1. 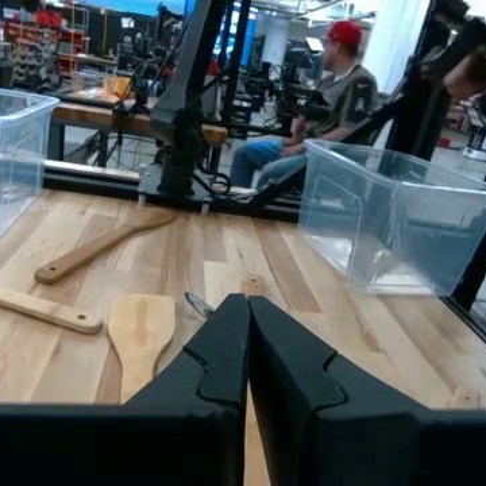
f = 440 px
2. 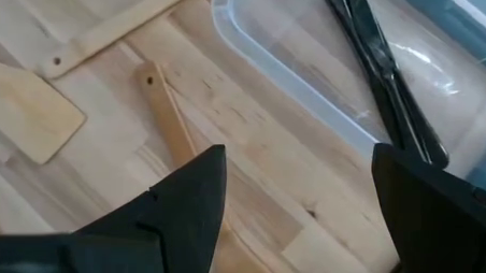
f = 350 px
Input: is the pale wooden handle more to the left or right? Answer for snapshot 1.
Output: left
